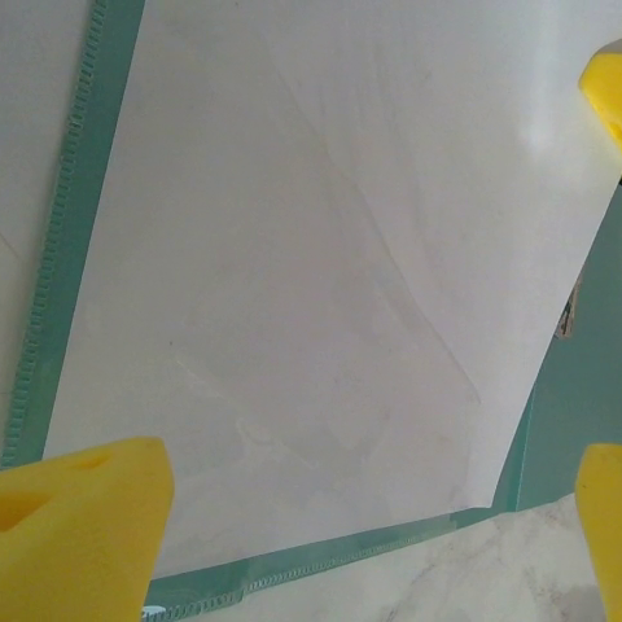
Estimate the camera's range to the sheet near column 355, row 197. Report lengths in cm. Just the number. 18
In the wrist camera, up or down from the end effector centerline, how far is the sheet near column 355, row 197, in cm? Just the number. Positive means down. -2
